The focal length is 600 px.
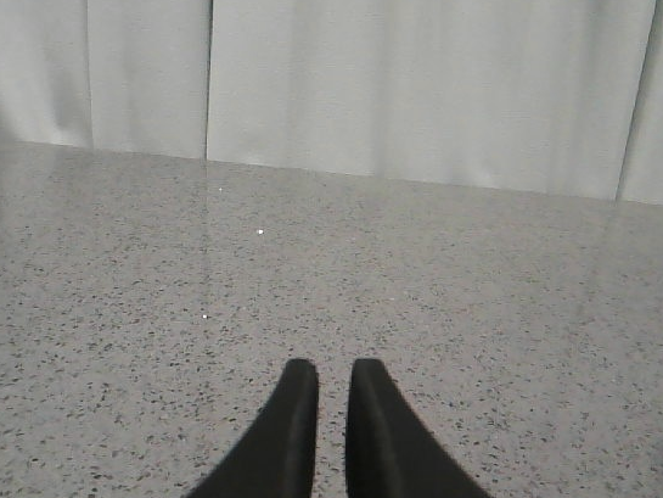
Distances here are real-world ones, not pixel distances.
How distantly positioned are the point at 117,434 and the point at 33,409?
0.127 ft

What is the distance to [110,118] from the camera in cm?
60.8

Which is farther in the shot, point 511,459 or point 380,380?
point 511,459

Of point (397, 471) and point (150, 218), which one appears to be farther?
point (150, 218)

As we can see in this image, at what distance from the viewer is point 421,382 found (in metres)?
0.29

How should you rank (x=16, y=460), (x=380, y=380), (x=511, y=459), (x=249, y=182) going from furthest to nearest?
(x=249, y=182)
(x=511, y=459)
(x=16, y=460)
(x=380, y=380)

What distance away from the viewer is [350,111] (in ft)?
1.97

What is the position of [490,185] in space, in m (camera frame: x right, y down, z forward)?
(0.167, -0.066, 0.627)

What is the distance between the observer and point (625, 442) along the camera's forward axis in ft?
0.87

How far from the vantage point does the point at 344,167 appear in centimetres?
62.3

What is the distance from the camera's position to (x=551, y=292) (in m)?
0.40

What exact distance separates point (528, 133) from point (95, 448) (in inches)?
20.10

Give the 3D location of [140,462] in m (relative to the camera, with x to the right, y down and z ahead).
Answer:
(-0.071, 0.079, 0.228)

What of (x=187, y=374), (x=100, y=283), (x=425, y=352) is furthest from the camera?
(x=100, y=283)

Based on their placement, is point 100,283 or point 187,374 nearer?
point 187,374

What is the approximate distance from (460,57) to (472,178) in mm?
123

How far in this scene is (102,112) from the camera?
60.6cm

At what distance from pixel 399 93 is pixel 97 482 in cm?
47.6

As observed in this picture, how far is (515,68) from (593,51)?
74 millimetres

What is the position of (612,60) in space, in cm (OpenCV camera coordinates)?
(26.8, -18.0, 56.9)

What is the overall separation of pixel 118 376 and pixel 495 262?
27.5cm

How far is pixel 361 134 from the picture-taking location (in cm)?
61.1

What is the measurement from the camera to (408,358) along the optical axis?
0.31 m
